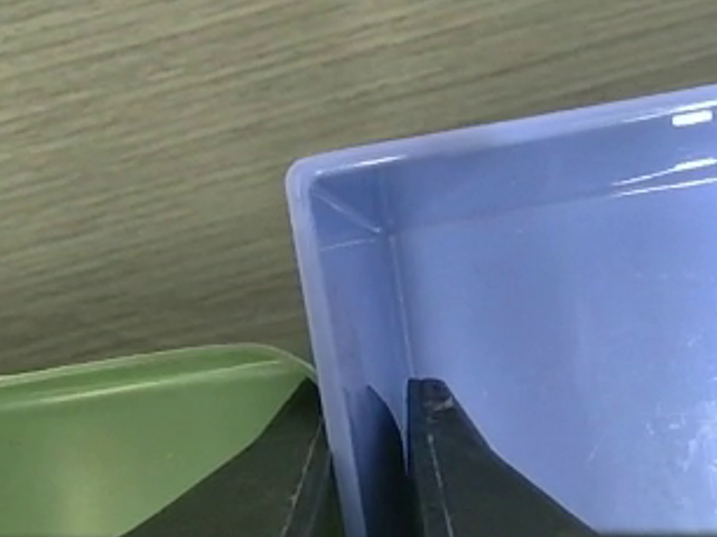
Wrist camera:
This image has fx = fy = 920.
Measured from the camera, is the point at x=62, y=392 farther than the point at x=605, y=338?
Yes
between the point at x=111, y=130 and the point at x=420, y=418 which is further from camera
Use a full sentence.
Of the point at x=111, y=130 and the point at x=420, y=418, the one farther from the camera is the point at x=111, y=130.
Taking depth into account, what's the distance between the point at x=62, y=392 and the point at x=605, y=338? Use a full sentence.
The real-world distance between the point at x=62, y=392 and the point at x=605, y=338 is approximately 0.104 meters.
What's the range from the camera to the point at x=78, y=64? Use a full sentence.
The camera depth at the point at x=78, y=64 is 0.186 meters.
